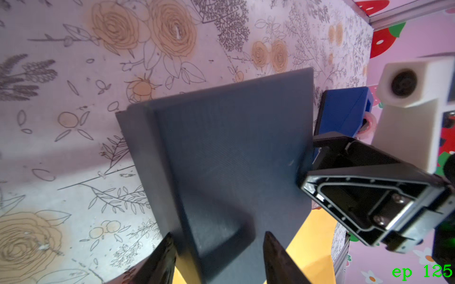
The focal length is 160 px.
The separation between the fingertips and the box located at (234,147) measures 0.054 m.
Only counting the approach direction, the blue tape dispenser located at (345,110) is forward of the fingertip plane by 0.215 m.
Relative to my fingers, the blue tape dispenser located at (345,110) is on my right.
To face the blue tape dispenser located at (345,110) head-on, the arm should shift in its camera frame up.
